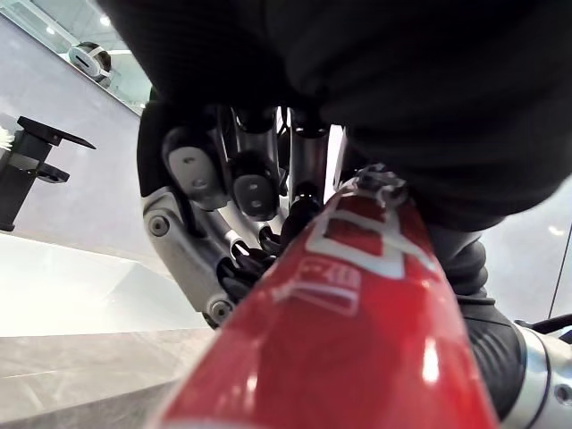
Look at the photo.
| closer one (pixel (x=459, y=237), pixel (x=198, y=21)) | pixel (x=198, y=21) |
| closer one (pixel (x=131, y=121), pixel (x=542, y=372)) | pixel (x=542, y=372) |
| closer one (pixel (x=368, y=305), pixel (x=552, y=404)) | pixel (x=368, y=305) |
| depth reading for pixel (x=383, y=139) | 59 mm |
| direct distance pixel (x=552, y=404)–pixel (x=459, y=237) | 65 mm |
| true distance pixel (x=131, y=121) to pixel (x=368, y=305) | 652 mm |
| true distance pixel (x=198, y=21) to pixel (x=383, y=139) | 44 mm |
